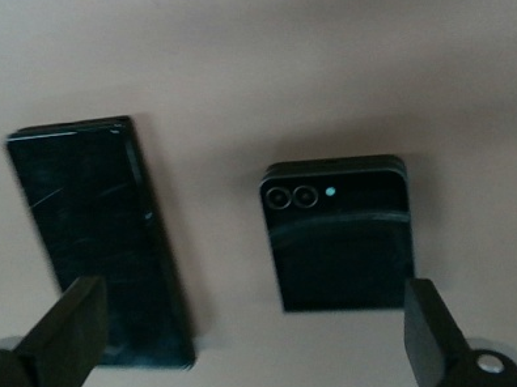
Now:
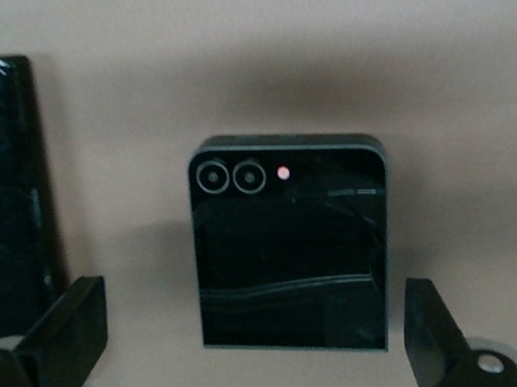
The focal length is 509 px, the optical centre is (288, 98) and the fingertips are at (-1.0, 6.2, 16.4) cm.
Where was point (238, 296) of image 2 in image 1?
[307, 279]
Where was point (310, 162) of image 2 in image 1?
[350, 182]
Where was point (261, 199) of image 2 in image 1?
[315, 211]
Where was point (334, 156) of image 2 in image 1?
[366, 176]
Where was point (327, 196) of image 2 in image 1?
[364, 206]
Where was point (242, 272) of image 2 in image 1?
[307, 262]
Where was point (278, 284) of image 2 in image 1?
[335, 270]
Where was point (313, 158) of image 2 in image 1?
[351, 179]
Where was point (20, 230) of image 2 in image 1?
[142, 241]
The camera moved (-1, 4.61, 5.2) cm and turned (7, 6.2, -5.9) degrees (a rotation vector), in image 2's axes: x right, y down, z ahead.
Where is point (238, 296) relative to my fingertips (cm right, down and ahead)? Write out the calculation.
In image 1: (307, 279)
Lens distortion: small
Without the rotation = (307, 279) rotated by (-7, -6.2, 5.9) degrees = (228, 352)
Shift in y = 352 - 296 = 56 px
Pixels from centre = 352 - 98 = 254 px
Depth = (focal length · move down - pixels from centre · move ahead) / shift = (509 · 4.61 - 254 · 5.2) / 56 = (2346.49 - 1320.8) / 56 = 1025.69 / 56 = 18.3 cm
Right of the camera = (x - centre x) · depth / focal length = (238 - 288) · 18.3 / 509 = -1.8 cm
Down from the camera = (y - centre y) · depth / focal length = (296 - 98) · 18.3 / 509 = 7.1 cm
Offset = (right, down, depth) - fingertips = (-1.8, 7.1, 18.3) - (-1.0, 6.2, 16.4) = (-0.8, 0.9, 1.9) cm
Between the fingers? no
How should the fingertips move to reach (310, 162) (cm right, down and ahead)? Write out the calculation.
In image 1: (350, 182)
Lens distortion: small
Without the rotation = (350, 182) rotated by (-7, -6.2, 5.9) degrees = (283, 250)
Shift in y = 250 - 162 = 88 px
Pixels from centre = 250 - 98 = 152 px
Depth = (focal length · move down - pixels from centre · move ahead) / shift = (509 · 4.61 - 152 · 5.2) / 88 = (2346.49 - 790.4) / 88 = 1556.09 / 88 = 17.7 cm
Right of the camera = (x - centre x) · depth / focal length = (310 - 288) · 17.7 / 509 = 0.8 cm
Down from the camera = (y - centre y) · depth / focal length = (162 - 98) · 17.7 / 509 = 2.2 cm
Offset = (right, down, depth) - fingertips = (0.8, 2.2, 17.7) - (-1.0, 6.2, 16.4) = (1.8, -4.0, 1.3) cm
Between the fingers? no
